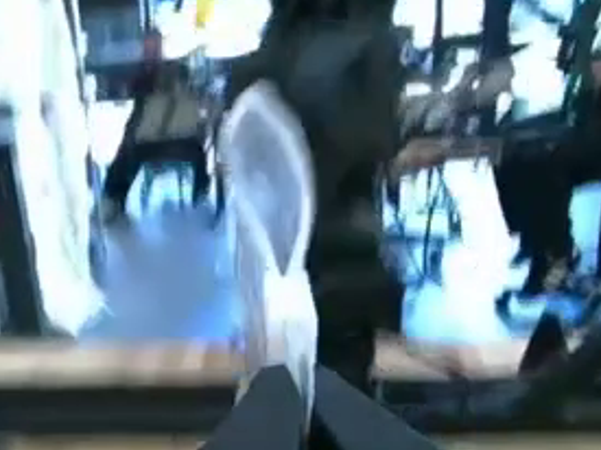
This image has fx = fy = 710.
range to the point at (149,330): 277.1 centimetres
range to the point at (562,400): 54.5 centimetres
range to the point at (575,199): 277.3 centimetres
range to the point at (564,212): 259.5 centimetres
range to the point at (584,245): 285.0 centimetres
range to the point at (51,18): 300.4 centimetres
